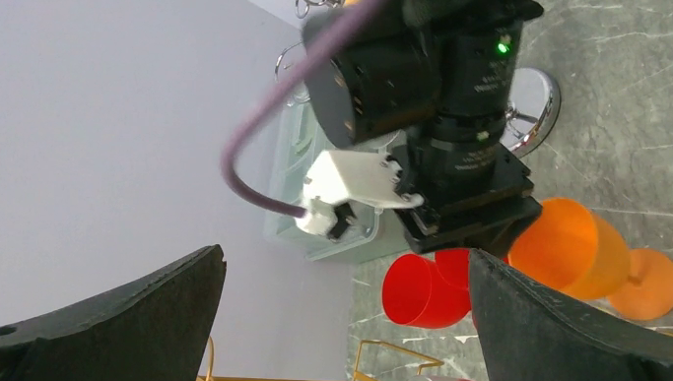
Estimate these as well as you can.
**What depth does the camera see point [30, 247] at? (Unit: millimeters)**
~601 mm

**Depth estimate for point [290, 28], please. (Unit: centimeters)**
~97.0 cm

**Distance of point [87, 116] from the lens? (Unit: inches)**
~27.1 in

